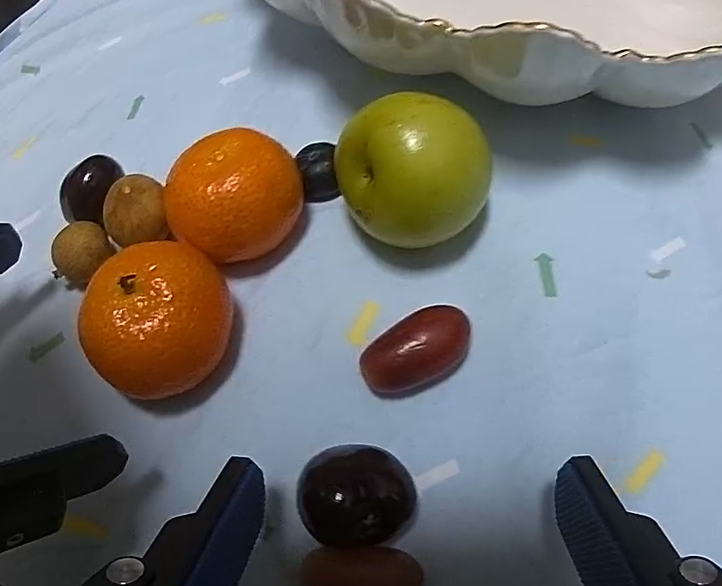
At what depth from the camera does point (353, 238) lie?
177 mm

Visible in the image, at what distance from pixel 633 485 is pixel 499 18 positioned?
209 mm

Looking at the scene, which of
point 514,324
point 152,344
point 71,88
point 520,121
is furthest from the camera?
point 71,88

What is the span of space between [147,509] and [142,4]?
26.9cm

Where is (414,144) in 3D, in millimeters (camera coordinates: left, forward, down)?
(-14, 143, -41)

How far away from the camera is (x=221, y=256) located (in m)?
0.163

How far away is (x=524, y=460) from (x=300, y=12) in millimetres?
178

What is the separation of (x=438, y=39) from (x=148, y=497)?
162 millimetres

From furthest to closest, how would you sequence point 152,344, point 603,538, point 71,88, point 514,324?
1. point 71,88
2. point 514,324
3. point 152,344
4. point 603,538

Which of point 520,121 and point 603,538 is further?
point 520,121

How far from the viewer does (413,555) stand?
0.423ft

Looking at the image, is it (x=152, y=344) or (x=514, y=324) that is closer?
(x=152, y=344)

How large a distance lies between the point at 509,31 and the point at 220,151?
92 mm

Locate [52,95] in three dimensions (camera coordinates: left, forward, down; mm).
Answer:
(164, 233, -106)

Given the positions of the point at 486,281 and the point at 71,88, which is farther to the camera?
the point at 71,88

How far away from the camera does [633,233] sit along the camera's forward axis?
0.167 meters

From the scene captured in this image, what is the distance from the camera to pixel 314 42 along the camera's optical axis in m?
0.227

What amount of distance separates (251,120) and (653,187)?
16.1 cm

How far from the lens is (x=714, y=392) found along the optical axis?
0.138m

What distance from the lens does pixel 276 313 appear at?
0.166 meters

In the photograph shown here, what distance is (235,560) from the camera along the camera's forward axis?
9.4 cm

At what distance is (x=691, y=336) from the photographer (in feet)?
0.484

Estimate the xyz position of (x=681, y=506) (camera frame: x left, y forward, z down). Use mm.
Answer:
(-92, 124, 61)
